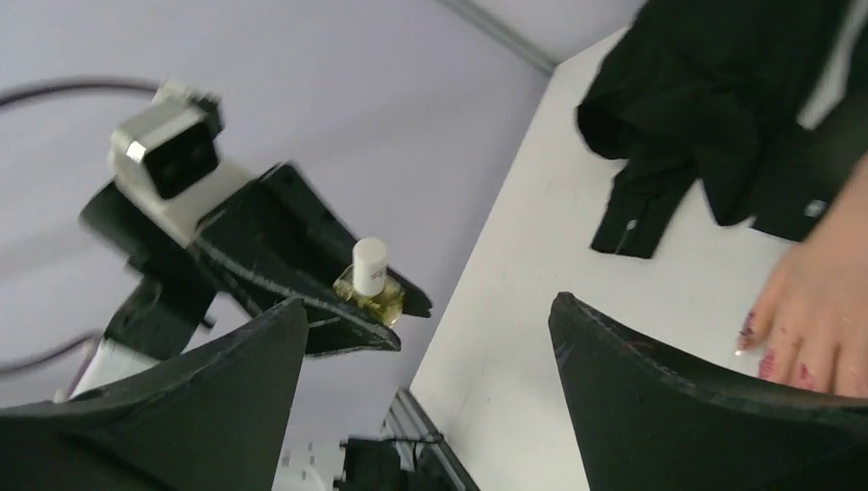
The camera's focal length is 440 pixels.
sideways move to the bottle at (365,286) (inches) ... 1.3 to the left
the bottle at (365,286) camera depth (inches) ... 8.9
